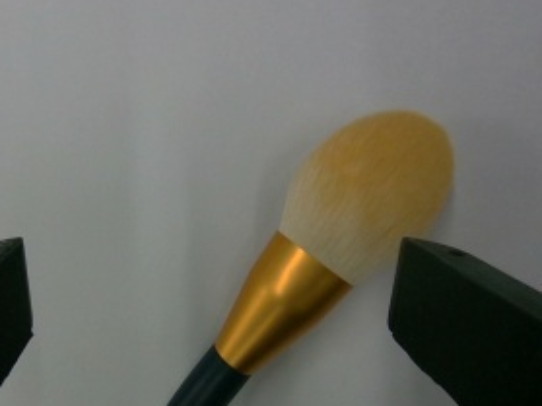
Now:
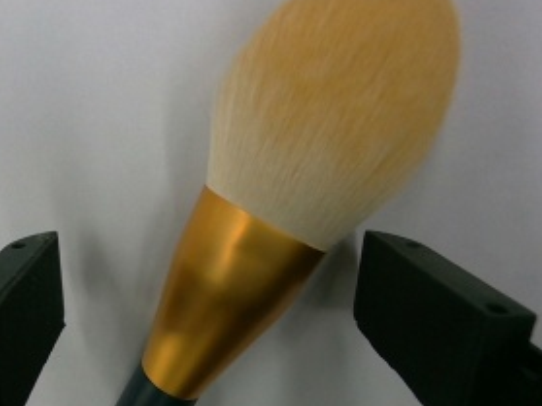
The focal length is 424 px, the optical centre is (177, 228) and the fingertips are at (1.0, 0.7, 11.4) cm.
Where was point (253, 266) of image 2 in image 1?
[302, 285]
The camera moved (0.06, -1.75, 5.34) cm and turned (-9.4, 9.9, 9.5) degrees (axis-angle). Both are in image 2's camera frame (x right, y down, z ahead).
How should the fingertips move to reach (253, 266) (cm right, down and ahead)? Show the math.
In image 1: (302, 285)
Lens distortion: small
With the camera's turn undone = (302, 285) rotated by (9.4, -9.9, -9.5) degrees = (227, 200)
Parallax in y = 200 − 266 = -66 px
Pixels from centre = 200 − 228 = -28 px
Depth = (focal length × move down − pixels from centre × move ahead) ÷ parallax = (424 × (-1.75) − (-28) × 5.34) ÷ (-66) = (-742 − (-149.52)) ÷ (-66) = -592.48 ÷ (-66) = 9.0 cm
Right of the camera = (x − centre x) × depth ÷ focal length = (253 − 177) × 9.0 ÷ 424 = 1.6 cm
Down from the camera = (y − centre y) × depth ÷ focal length = (266 − 228) × 9.0 ÷ 424 = 0.8 cm
From the fingertips = (right, down, depth) − fingertips = (1.6, 0.8, 9.0) − (1.0, 0.7, 11.4) = (0.6, 0.1, -2.4) cm
Between the fingers? yes
